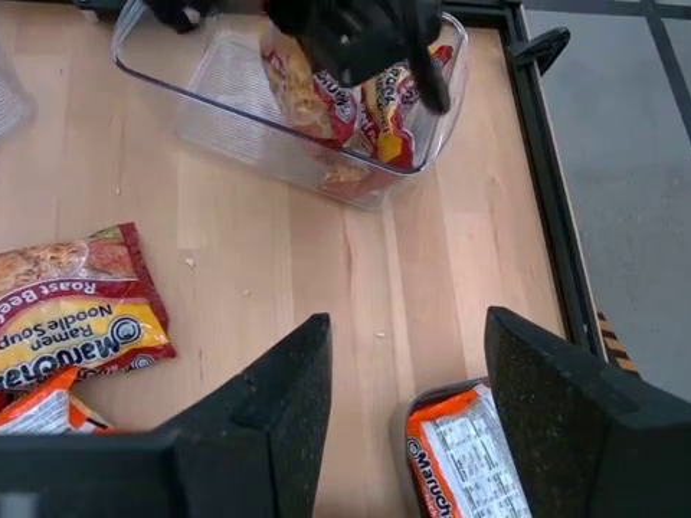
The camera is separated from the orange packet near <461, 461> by 29.7 centimeters.
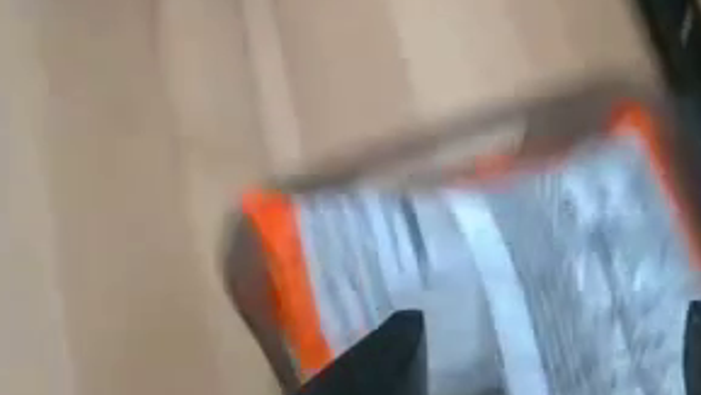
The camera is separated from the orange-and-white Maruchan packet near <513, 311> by 17.6 centimeters.
